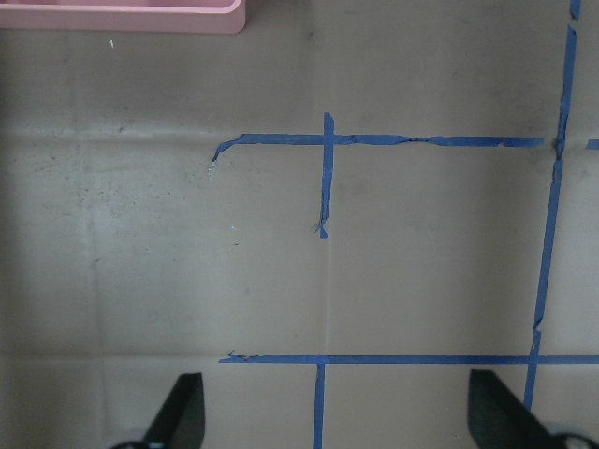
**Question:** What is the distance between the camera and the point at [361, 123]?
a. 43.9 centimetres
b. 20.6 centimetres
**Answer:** a.

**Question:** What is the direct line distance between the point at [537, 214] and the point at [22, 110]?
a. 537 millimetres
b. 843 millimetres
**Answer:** a.

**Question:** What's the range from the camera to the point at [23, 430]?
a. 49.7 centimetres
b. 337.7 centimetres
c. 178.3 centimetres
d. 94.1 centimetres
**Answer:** a.

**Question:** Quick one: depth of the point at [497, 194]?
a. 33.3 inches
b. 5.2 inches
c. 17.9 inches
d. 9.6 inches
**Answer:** c.

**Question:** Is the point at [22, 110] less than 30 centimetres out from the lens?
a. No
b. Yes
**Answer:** a.

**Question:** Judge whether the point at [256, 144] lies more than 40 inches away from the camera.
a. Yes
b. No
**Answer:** b.

